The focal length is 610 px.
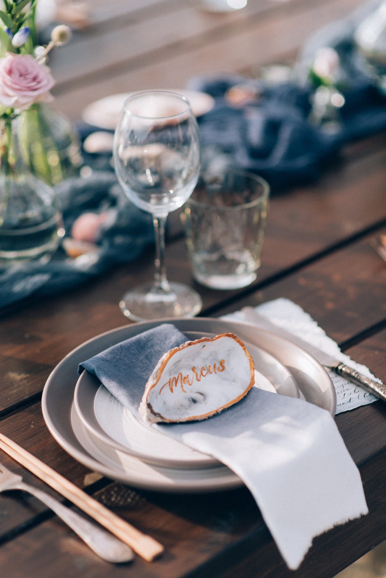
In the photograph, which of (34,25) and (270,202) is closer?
(34,25)

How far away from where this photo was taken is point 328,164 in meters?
1.18

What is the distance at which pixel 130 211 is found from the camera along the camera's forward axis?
92 centimetres

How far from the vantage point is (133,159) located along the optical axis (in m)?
0.70

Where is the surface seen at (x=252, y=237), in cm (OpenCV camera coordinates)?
(8, -7, 85)

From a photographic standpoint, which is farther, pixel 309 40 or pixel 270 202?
pixel 309 40

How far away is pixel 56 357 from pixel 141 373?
157mm

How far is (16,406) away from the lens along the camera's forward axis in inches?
24.7

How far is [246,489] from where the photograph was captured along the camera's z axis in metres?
0.51

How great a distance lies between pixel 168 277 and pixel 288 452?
1.42 ft

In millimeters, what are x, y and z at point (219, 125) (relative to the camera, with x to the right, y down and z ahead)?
(52, -325, 1213)

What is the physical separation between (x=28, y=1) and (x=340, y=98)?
77 centimetres

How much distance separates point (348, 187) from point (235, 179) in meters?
0.31

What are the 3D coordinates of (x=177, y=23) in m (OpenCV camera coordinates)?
(-0.05, -0.80, 1.84)

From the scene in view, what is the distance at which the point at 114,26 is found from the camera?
1823 millimetres

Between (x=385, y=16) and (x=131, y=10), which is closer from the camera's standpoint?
(x=385, y=16)

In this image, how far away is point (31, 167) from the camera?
1033 millimetres

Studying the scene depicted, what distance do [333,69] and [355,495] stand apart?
42.0 inches

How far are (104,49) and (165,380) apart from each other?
1378 millimetres

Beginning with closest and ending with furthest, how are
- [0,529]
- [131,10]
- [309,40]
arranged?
1. [0,529]
2. [309,40]
3. [131,10]

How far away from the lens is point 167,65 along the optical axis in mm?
1569

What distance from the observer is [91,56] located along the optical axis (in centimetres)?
163

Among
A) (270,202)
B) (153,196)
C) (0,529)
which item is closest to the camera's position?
(0,529)
